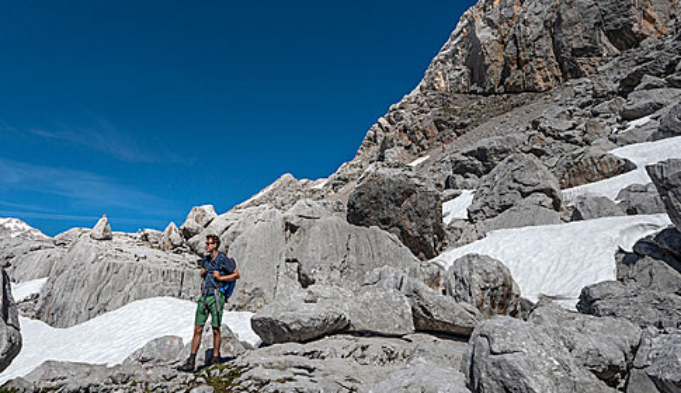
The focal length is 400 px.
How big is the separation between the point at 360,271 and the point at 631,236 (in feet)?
41.9

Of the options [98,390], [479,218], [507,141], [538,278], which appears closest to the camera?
[98,390]

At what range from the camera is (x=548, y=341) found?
709 centimetres

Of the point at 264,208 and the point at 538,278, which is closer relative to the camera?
the point at 538,278

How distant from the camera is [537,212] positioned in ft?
89.3

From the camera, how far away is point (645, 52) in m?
64.0

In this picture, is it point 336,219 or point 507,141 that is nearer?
point 336,219

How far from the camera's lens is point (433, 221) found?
25964 mm

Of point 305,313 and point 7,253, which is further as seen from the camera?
point 7,253

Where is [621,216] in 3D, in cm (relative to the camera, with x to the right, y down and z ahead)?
(1494, 106, 2228)

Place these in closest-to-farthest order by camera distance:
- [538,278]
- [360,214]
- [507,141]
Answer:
1. [538,278]
2. [360,214]
3. [507,141]

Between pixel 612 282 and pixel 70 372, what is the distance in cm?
1717

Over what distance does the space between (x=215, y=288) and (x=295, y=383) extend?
10.3 feet

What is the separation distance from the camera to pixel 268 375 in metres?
8.69

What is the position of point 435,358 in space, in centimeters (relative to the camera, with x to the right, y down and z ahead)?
(230, 395, 997)

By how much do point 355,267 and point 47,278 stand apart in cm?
1915

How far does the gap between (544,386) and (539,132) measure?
2052 inches

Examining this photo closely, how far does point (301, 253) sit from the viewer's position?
20.4 m

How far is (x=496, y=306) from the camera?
53.6ft

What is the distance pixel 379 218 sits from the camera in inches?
999

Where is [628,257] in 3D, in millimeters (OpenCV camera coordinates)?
(11996, 2537, 17532)

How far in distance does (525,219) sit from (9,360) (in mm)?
27121

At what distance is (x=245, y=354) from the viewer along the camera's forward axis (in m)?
10.5
